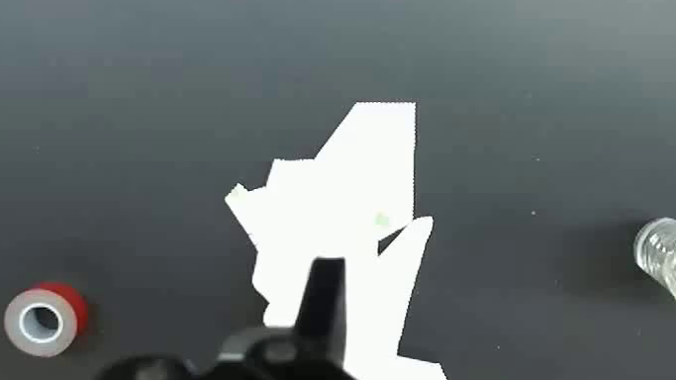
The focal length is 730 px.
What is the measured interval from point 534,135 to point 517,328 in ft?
0.52

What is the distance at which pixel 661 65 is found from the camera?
0.55m

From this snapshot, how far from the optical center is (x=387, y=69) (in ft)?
1.80

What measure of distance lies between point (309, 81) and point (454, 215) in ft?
0.50

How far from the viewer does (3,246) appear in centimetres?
57.2

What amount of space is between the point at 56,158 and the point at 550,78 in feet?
1.23

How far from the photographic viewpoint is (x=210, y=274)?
0.57 m

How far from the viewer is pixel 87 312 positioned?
0.58 metres

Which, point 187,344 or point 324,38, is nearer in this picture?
point 324,38

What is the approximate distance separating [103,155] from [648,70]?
1.380 ft

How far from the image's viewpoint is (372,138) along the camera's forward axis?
1.821 ft

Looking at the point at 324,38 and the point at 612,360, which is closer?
the point at 324,38

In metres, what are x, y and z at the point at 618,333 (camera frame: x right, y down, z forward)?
(0.233, 0.120, 0.582)

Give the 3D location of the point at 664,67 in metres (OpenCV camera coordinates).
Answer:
(0.255, -0.096, 0.547)

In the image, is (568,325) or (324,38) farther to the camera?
(568,325)

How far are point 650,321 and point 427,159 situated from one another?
23.3 centimetres

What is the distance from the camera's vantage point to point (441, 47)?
21.49 inches

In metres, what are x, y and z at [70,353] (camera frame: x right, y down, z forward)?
(-0.206, 0.128, 0.586)

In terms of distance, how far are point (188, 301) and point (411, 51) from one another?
0.26 meters

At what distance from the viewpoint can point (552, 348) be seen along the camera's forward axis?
584 millimetres

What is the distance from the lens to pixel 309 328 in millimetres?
127
